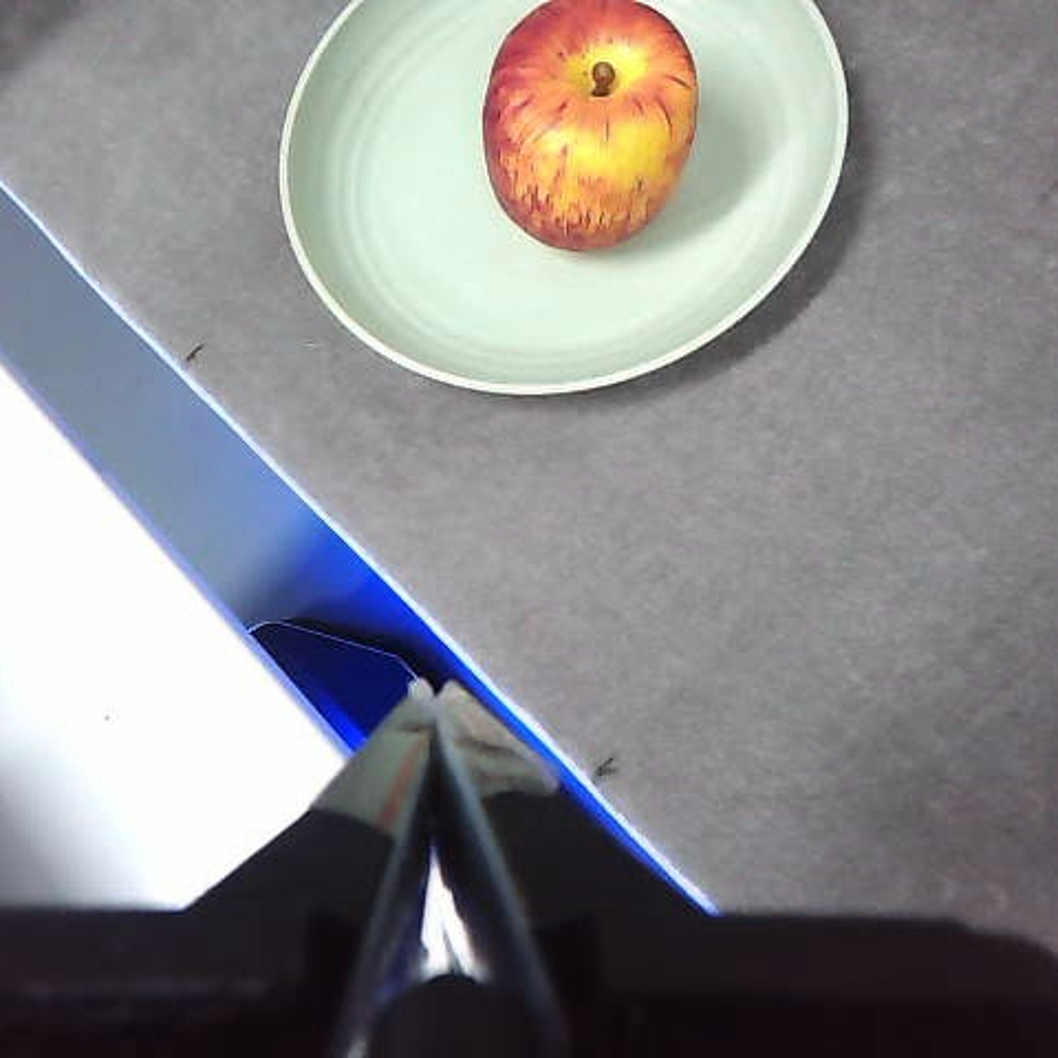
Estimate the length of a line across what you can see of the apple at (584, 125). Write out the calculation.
Physical size ≈ 6.6 cm
Opposite edges: (483, 125), (695, 125)
Size in pixels = 695 - 483 = 212 px
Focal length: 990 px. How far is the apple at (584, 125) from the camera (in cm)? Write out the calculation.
Distance = focal length · physical size / size in pixels = 990 · 6.6 / 212 = 30.8 cm
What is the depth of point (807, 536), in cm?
32.2
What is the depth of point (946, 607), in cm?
30.8
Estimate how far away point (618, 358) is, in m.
0.341
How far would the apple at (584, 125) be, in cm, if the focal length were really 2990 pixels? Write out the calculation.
Distance = focal length · physical size / size in pixels = 2990 · 6.6 / 212 = 93.1 cm
